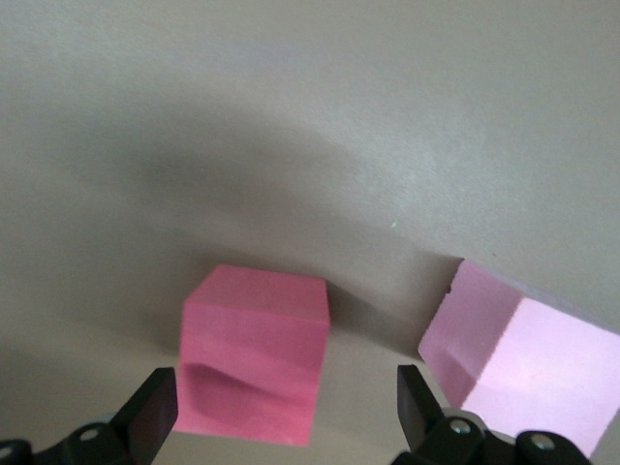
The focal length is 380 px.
**Question:** Say the depth of the spot at pixel (238, 326).
**Answer:** roughly 14.9 centimetres

**Question:** Say the depth of the spot at pixel (440, 228).
**Answer:** roughly 19.9 centimetres

**Question:** Say the depth of the spot at pixel (106, 229).
**Answer:** roughly 19.9 centimetres

**Question:** Say the depth of the spot at pixel (202, 40).
**Answer:** roughly 18.2 centimetres

**Question:** Say the depth of the spot at pixel (19, 88).
**Answer:** roughly 18.6 centimetres

**Question:** Say the depth of the spot at pixel (594, 88).
**Answer:** roughly 18.5 centimetres

**Question:** What's the camera depth reading for the spot at pixel (391, 15)?
**Answer:** roughly 17.9 centimetres

